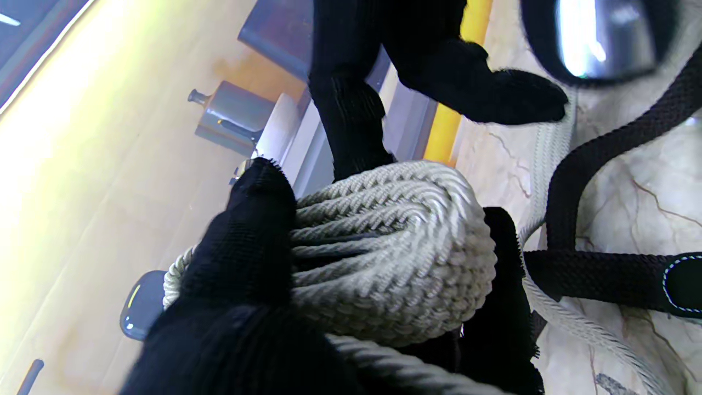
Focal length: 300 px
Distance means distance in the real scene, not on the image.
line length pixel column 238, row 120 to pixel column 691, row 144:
47 centimeters
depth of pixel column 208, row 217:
42 centimeters
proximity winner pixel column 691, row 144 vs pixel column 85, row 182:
pixel column 691, row 144
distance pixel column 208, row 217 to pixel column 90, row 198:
15 centimeters
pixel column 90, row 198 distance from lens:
39 centimeters
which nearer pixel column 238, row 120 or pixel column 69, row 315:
pixel column 69, row 315
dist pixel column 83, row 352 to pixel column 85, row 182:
21 centimeters
